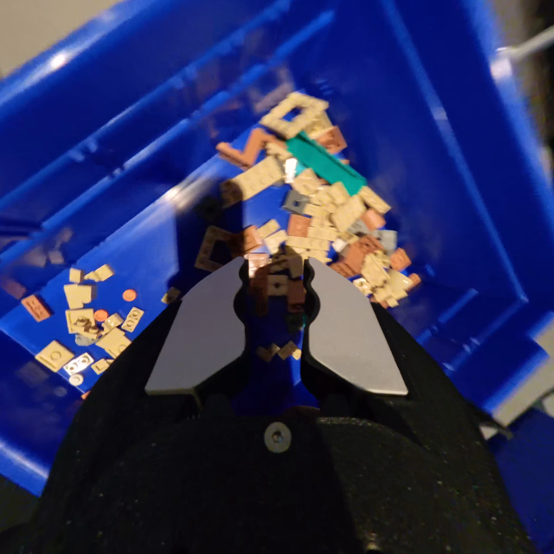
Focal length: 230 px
Prompt: Estimate how far the spot at <256, 138> lies from the spot at <164, 367> in the physical scene.
Response: ~14.7cm

Prompt: Estimate how far the spot at <282, 322> lies from the spot at <172, 490> in the physical scene.
Response: ~15.3cm

Prompt: Estimate how far the spot at <174, 330> lies from the spot at <253, 293> in the physical scene.
Response: ~10.2cm

Prompt: Going by depth from the camera, is the spot at <545, 316> the nearer one relative to the spot at <164, 367>?
Response: No

Prompt: Quick one: the spot at <282, 322> or the spot at <172, 490>, which is farther out from the camera?
Response: The spot at <282, 322>

Prompt: farther from camera: the spot at <256, 138> than the spot at <174, 330>?
Response: Yes

